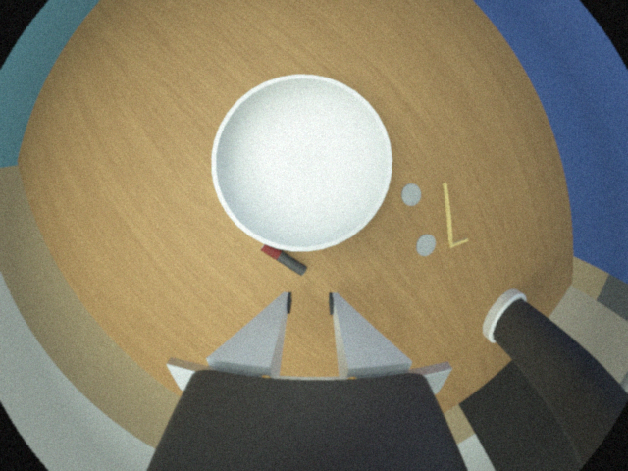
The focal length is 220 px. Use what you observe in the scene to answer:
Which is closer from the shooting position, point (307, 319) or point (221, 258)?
point (221, 258)

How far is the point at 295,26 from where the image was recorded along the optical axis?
0.464 ft

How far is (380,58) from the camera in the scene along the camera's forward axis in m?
0.15

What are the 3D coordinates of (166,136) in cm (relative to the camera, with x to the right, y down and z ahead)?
(-14.2, -9.5, 16.4)

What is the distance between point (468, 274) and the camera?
0.22 meters

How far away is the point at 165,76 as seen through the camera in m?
0.14

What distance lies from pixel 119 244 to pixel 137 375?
5.930 ft

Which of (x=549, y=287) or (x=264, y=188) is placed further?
(x=549, y=287)

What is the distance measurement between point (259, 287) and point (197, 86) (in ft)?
0.67

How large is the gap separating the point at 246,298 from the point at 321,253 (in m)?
0.09

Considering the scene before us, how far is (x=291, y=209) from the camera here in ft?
0.59

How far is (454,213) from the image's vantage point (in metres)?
0.20

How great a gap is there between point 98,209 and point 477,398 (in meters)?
1.57

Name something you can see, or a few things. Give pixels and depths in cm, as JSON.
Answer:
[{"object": "battery", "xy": [285, 259], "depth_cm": 19.0}, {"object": "hex key", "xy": [448, 220], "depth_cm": 19.4}, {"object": "coin", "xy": [410, 194], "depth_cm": 18.8}, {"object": "bowl", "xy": [301, 163], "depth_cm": 17.5}]

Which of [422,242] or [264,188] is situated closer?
[264,188]

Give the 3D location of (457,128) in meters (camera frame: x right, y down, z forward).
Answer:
(0.147, -0.110, 0.173)

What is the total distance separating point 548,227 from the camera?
0.688 ft

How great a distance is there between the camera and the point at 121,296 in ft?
0.68
